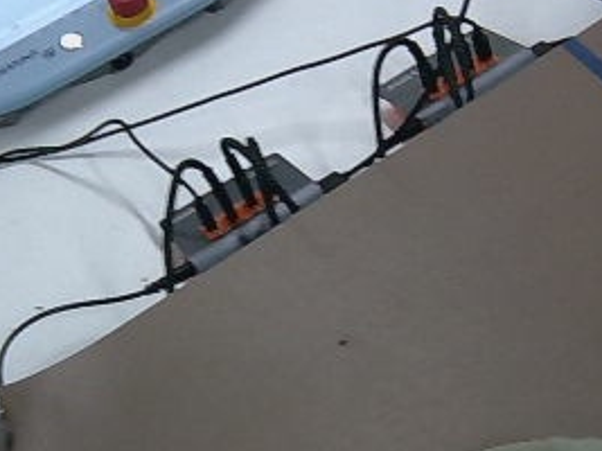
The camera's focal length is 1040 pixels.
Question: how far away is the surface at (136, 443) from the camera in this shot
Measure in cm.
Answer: 48.7 centimeters

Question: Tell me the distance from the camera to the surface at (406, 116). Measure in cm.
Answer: 69.2 centimeters

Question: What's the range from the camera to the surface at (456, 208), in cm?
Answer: 54.0 centimeters

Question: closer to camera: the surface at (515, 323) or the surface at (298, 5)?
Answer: the surface at (515, 323)

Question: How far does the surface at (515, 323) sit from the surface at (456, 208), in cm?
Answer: 7.4 centimeters

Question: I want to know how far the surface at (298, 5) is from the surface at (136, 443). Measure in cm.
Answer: 41.5 centimeters

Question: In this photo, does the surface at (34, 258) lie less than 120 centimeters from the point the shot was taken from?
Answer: yes

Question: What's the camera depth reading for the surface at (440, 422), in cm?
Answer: 47.1 centimeters

